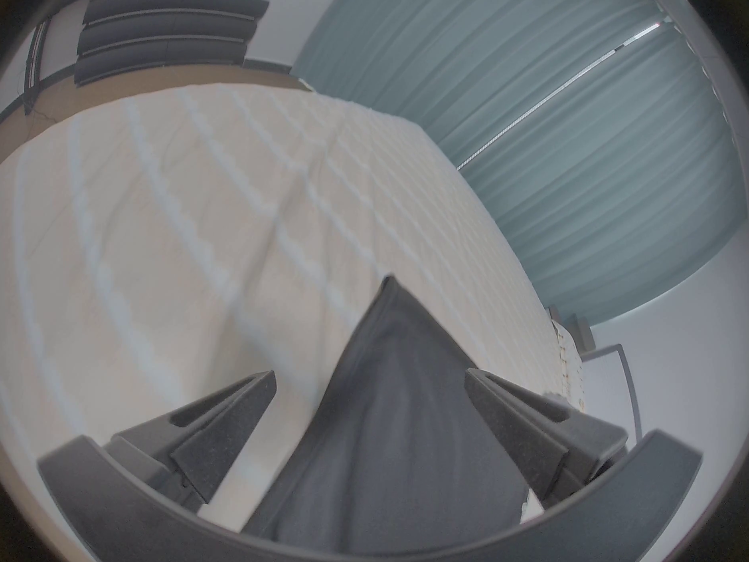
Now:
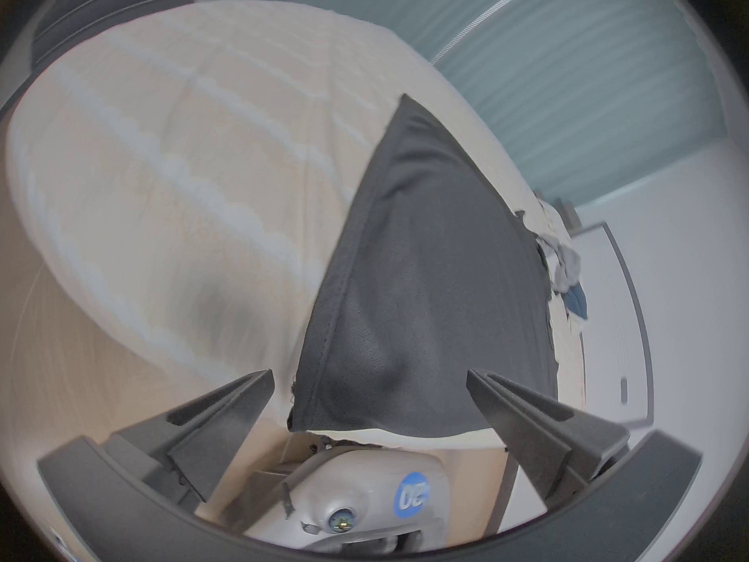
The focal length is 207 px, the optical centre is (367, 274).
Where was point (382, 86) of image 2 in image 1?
[356, 285]
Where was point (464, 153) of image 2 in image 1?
[465, 368]
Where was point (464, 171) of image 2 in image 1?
[450, 421]
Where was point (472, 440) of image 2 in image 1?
out of view
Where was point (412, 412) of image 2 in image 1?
out of view
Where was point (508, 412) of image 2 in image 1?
on the gripper
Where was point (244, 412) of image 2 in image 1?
on the gripper
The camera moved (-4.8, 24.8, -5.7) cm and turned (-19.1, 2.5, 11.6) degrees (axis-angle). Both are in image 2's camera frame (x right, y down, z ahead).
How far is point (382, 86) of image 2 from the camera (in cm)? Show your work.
In image 1: (356, 285)
Lens distortion: too large to triangulate
Estimated depth ≈ 26.3 cm
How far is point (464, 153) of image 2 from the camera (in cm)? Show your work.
In image 1: (465, 368)
Lens distortion: too large to triangulate
Estimated depth ≈ 35.2 cm
